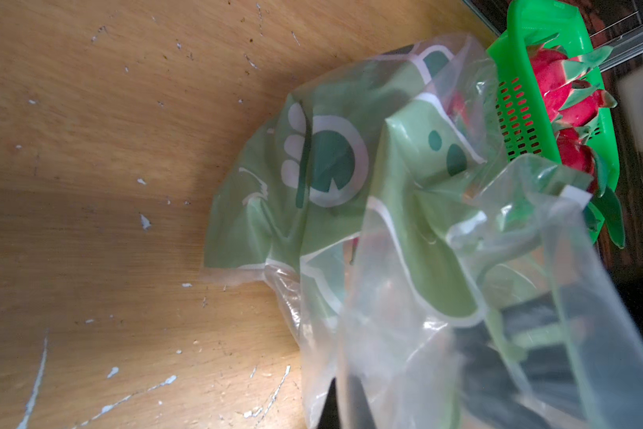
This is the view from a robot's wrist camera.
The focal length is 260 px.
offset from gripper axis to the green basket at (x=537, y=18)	Right 233 millimetres and up 166 millimetres.
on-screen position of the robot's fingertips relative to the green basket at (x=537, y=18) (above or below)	Below.
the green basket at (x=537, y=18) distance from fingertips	436 millimetres.
